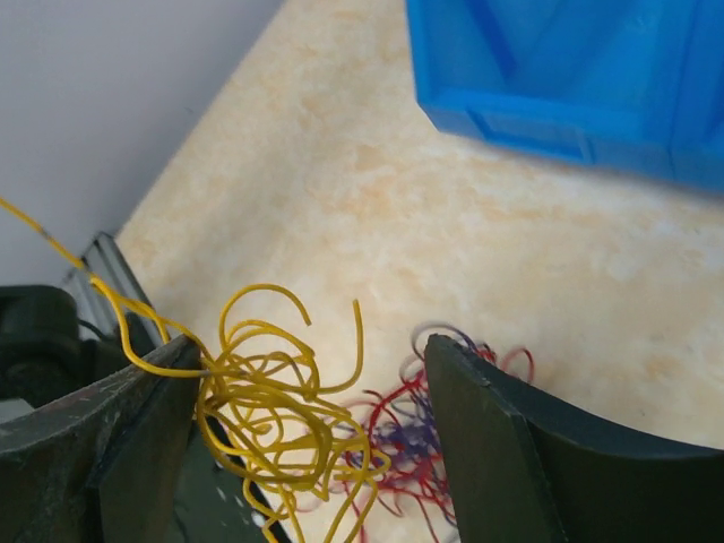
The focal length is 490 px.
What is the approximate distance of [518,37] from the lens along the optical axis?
1.125ft

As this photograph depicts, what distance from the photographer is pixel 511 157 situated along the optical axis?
330 millimetres

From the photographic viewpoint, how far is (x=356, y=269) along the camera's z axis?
14.41 inches

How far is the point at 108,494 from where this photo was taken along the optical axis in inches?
3.14

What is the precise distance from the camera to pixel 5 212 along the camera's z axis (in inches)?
23.00

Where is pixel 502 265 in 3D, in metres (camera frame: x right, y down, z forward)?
(0.084, -0.004, 0.302)

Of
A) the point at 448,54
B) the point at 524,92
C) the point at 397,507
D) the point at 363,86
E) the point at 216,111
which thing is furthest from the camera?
the point at 216,111

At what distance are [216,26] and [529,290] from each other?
0.56 meters

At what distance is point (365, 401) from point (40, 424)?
25.3cm

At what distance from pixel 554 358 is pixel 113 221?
61.8 cm

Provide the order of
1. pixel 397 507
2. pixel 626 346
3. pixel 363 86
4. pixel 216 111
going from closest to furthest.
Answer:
pixel 626 346 → pixel 397 507 → pixel 363 86 → pixel 216 111

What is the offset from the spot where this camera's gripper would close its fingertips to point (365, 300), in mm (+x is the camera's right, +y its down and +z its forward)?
(17, -1, 202)

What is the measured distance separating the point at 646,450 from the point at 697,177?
211 mm

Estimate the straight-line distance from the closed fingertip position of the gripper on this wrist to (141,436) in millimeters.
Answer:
62

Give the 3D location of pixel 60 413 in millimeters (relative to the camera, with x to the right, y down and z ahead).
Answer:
(-53, 25, 81)

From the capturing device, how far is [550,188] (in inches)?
12.03

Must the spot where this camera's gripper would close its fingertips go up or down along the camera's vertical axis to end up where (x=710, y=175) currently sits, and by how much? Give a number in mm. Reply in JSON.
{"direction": "up", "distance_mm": 63}

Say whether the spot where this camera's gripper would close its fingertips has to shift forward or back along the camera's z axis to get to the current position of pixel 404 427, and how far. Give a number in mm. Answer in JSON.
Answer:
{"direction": "forward", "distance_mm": 144}

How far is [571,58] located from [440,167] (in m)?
0.11

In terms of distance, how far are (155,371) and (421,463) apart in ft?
0.67

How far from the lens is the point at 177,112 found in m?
0.66

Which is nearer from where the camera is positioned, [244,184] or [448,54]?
[448,54]

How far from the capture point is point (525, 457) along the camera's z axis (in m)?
0.08

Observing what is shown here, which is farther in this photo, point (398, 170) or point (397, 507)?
point (398, 170)

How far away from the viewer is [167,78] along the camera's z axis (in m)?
0.63

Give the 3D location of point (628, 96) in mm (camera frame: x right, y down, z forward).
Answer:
(157, -104, 300)
